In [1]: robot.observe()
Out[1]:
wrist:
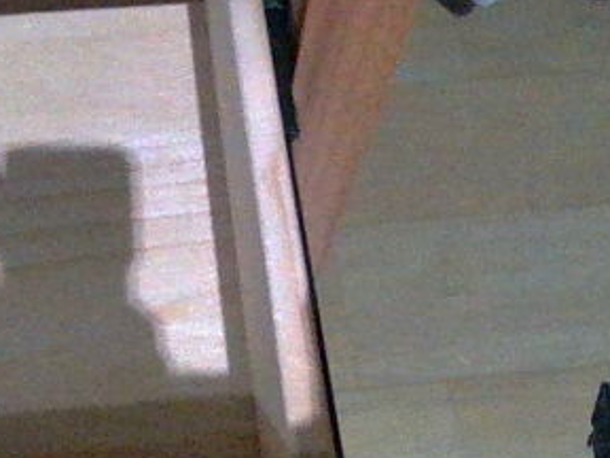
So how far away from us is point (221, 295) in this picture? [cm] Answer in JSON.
{"estimate_cm": 29.5}
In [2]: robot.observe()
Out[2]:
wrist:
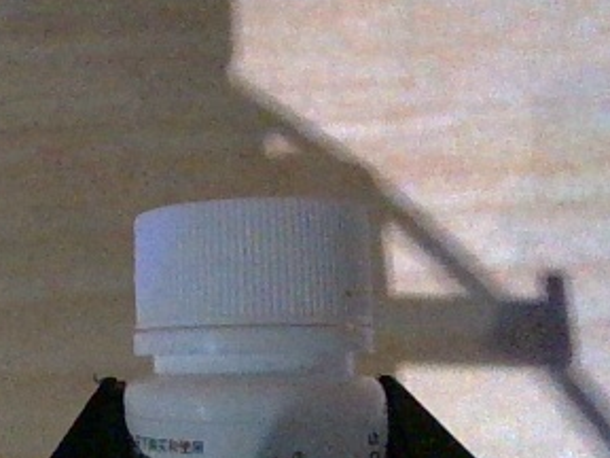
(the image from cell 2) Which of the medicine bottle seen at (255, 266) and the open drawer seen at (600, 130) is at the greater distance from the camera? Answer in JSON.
{"estimate": "open drawer"}
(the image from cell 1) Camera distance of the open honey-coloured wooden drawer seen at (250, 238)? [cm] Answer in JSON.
{"estimate_cm": 25.0}
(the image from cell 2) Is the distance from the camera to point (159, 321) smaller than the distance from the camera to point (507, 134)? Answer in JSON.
{"estimate": true}
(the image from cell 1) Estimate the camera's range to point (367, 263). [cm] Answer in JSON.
{"estimate_cm": 64.4}
